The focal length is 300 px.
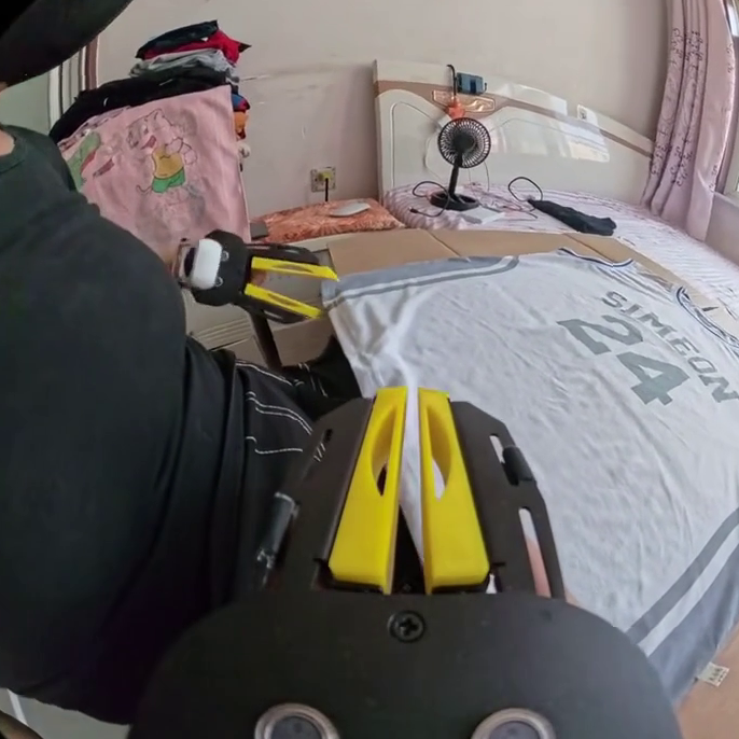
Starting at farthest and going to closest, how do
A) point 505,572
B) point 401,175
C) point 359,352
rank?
point 401,175 → point 359,352 → point 505,572

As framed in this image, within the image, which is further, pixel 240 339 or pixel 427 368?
pixel 240 339

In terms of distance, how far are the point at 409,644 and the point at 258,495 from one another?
0.663 ft

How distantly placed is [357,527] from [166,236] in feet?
3.822

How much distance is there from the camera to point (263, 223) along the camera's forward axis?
41.13 inches

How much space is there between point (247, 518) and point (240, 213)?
0.997 meters

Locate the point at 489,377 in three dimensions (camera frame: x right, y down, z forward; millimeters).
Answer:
(138, 8, 333)

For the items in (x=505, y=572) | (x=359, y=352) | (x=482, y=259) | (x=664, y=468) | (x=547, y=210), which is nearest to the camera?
(x=505, y=572)

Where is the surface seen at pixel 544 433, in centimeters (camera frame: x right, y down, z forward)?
(17.4, 6.2, 26.7)

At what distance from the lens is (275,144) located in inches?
45.22

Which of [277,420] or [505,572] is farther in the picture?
[277,420]

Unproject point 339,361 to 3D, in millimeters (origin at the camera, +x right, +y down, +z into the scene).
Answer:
(-40, -11, 413)

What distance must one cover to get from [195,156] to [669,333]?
1328 millimetres

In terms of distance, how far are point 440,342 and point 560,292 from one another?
0.965 ft

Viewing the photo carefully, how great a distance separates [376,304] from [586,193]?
194.4 cm

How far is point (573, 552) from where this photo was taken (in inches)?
6.93

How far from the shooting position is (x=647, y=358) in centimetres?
33.5

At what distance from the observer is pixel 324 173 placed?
1272 millimetres

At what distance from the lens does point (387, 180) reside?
1227 millimetres

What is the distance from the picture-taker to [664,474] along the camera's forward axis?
7.94 inches

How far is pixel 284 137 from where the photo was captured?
1.140 meters

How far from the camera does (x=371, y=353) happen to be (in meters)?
0.385

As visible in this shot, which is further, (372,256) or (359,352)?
(372,256)
